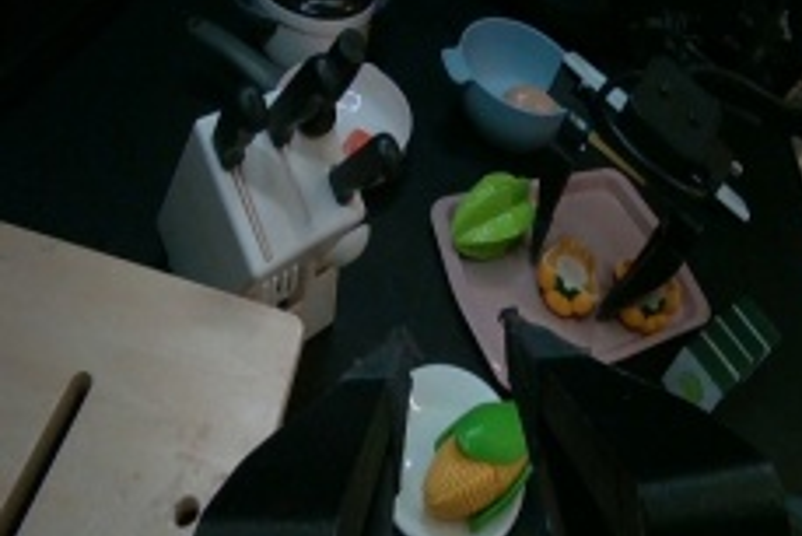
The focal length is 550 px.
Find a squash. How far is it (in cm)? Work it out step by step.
Position in the image: (569, 296)
Edges: (537, 276), (597, 276)
Size in pixels = 597 - 537 = 60 px
Actual size ≈ 4.5 cm
Depth = focal length × actual size / size in pixels = 550 × 4.5 / 60 = 41.2 cm
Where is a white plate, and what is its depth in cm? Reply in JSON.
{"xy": [453, 534], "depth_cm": 30.5}
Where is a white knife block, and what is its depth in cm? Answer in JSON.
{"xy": [274, 162], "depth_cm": 26.6}
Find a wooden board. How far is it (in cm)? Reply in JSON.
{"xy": [92, 390], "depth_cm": 20.3}
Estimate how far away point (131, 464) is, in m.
0.193
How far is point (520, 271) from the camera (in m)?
0.428
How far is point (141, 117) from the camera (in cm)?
43.7
